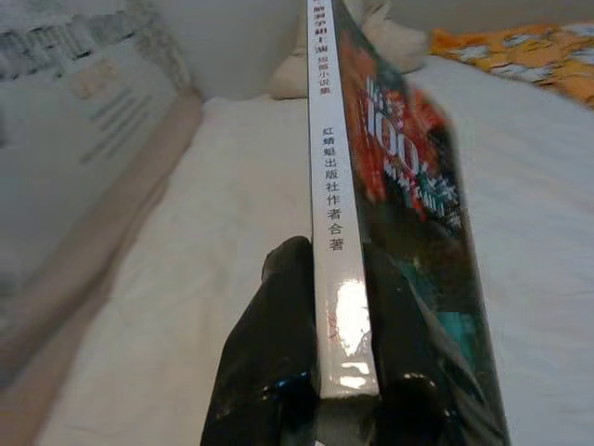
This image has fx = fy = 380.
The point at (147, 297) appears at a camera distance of 472 mm.
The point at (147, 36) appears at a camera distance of 997 mm.
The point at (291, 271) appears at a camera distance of 78 mm.
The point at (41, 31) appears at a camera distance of 591 mm.
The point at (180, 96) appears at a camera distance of 1093 mm.
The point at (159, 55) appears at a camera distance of 1034 mm.
